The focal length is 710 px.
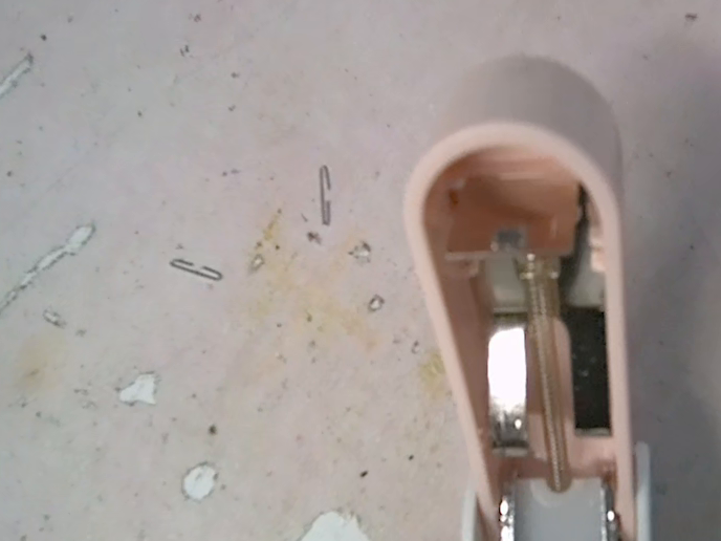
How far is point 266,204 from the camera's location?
160mm

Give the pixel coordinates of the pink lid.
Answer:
(446,339)

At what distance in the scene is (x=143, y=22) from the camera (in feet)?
0.613

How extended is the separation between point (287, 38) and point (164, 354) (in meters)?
0.069

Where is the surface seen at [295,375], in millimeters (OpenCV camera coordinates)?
(-11, 20, 147)

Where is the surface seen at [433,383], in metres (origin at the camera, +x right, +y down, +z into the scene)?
(0.015, 0.020, 0.134)

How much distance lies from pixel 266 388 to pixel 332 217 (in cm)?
3.5

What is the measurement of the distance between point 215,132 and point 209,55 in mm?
18

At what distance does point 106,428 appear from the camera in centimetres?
16.2

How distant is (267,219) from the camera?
0.522 ft

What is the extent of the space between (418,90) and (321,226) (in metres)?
0.033

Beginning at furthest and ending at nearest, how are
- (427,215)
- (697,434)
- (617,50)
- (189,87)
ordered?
(189,87)
(617,50)
(697,434)
(427,215)

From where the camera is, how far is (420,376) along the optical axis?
0.136 metres

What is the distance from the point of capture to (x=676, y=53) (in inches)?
5.17

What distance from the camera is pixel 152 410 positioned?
15.8 cm

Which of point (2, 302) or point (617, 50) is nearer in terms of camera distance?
point (617, 50)

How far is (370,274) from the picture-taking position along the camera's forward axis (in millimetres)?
146

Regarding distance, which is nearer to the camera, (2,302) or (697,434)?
(697,434)
